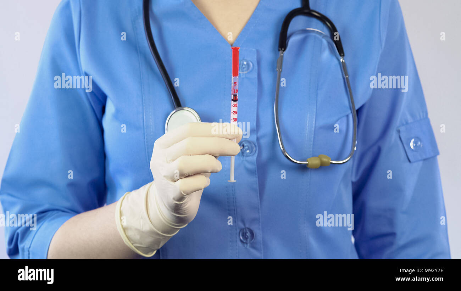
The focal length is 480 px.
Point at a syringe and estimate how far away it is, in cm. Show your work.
Pixel: (234, 100)
Edges: (231, 181), (236, 46)
Span in pixels = sqrt((236 - 231)^2 + (181 - 46)^2) = 135 px
Actual span ≈ 14.0 cm
Depth = focal length * actual span / span in pixels = 480 * 14.0 / 135 = 49.8 cm
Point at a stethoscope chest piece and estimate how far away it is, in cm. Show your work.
Pixel: (181, 118)
Edges: (165, 124), (196, 112)
Span in pixels = sqrt((196 - 165)^2 + (124 - 112)^2) = 33 px
Actual span ≈ 3.8 cm
Depth = focal length * actual span / span in pixels = 480 * 3.8 / 33 = 55.3 cm
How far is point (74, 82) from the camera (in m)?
0.582
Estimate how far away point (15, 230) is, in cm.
57.4
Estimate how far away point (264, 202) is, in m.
0.558
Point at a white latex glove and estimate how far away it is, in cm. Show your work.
Pixel: (174, 184)
Edges: (128, 246), (219, 123)
Span in pixels = sqrt((219 - 128)^2 + (246 - 123)^2) = 153 px
Actual span ≈ 16.1 cm
Depth = focal length * actual span / span in pixels = 480 * 16.1 / 153 = 50.5 cm
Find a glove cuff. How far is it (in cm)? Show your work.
Pixel: (141, 222)
Edges: (128, 192), (154, 253)
Span in pixels = sqrt((154 - 128)^2 + (253 - 192)^2) = 66 px
Actual span ≈ 7.5 cm
Depth = focal length * actual span / span in pixels = 480 * 7.5 / 66 = 54.5 cm
